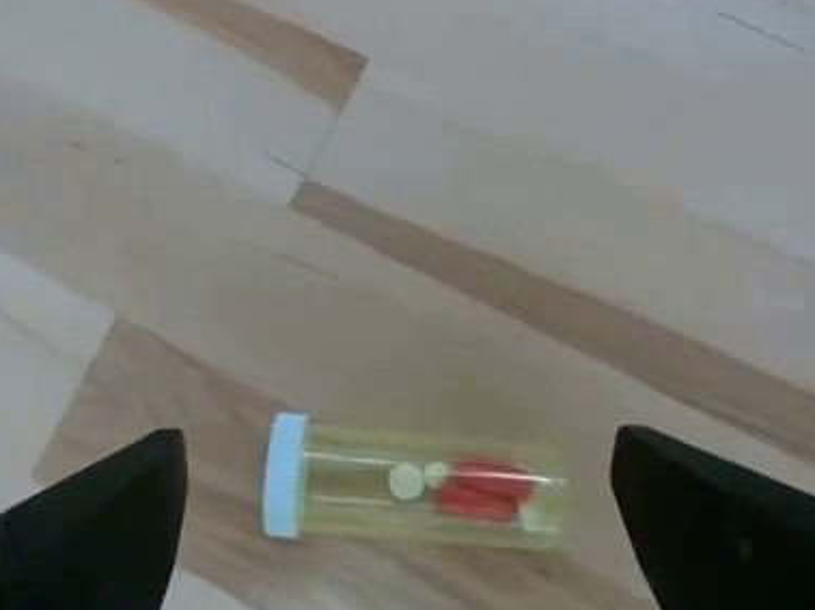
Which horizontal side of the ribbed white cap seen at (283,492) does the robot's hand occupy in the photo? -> right
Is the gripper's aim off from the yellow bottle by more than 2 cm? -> yes
